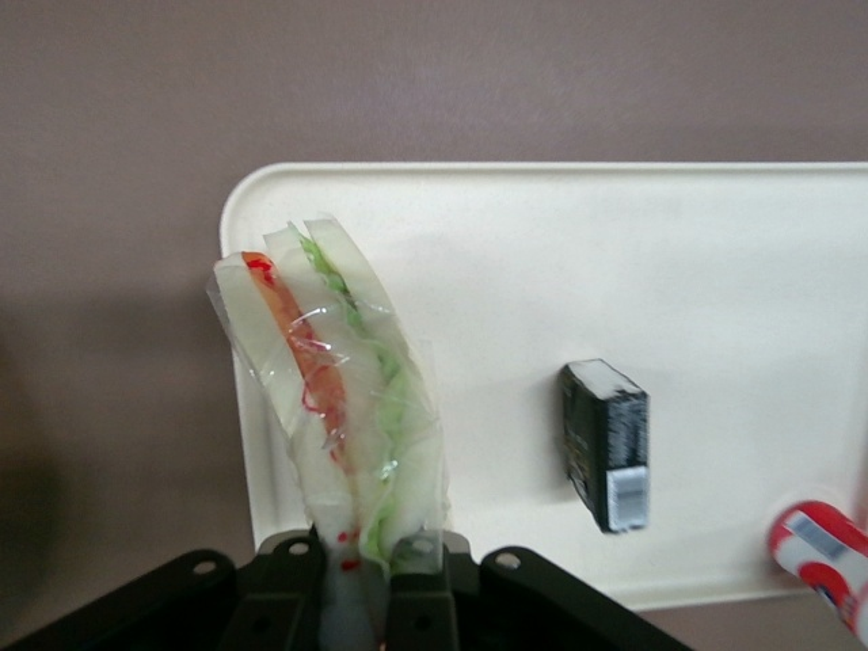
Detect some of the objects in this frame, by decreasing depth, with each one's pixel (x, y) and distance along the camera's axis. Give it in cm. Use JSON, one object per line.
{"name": "white tray", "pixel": [735, 296], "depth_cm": 29.9}
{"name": "small black box", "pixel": [605, 414], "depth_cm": 25.1}

